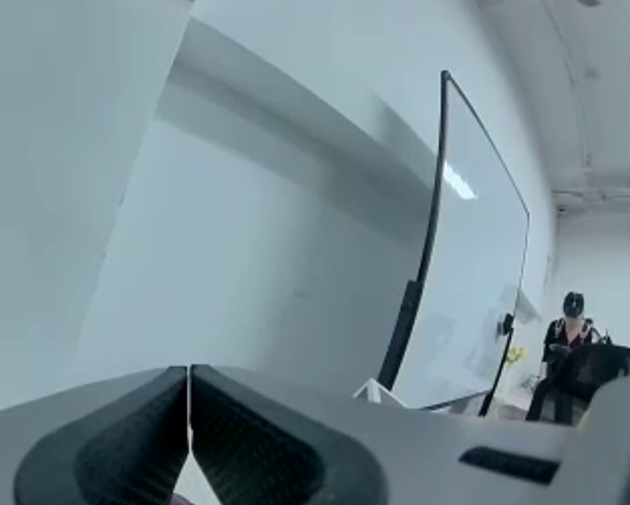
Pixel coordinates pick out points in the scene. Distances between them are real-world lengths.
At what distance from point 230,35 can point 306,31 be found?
223 millimetres

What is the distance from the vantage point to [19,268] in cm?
26.8

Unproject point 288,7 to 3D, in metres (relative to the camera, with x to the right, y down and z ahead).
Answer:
(-0.015, -0.546, 0.577)

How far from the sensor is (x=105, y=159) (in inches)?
13.17

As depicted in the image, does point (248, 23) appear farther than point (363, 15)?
No

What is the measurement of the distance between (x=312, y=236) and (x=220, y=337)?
38.3 cm

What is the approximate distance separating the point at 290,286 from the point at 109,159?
615 millimetres

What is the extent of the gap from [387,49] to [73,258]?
3.290 feet

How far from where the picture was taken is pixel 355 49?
74.5cm

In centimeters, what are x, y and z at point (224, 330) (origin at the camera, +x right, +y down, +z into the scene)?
(-21.7, 20.3, 73.9)

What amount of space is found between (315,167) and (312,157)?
0.095 feet

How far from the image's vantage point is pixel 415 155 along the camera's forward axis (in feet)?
3.186

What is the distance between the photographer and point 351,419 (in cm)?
7.9

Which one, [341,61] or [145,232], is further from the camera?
[341,61]

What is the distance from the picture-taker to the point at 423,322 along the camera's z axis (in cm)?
78.0

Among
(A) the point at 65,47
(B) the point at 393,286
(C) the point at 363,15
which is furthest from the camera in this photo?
(B) the point at 393,286

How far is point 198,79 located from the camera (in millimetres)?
590

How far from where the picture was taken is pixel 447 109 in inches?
31.70

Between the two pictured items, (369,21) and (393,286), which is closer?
(369,21)

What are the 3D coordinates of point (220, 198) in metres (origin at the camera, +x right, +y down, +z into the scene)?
(-0.213, -0.126, 0.674)

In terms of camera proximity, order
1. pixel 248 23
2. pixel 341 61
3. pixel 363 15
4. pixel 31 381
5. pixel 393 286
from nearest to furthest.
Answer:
1. pixel 31 381
2. pixel 248 23
3. pixel 341 61
4. pixel 363 15
5. pixel 393 286

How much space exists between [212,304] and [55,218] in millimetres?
451

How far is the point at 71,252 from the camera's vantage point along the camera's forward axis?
1.042 ft
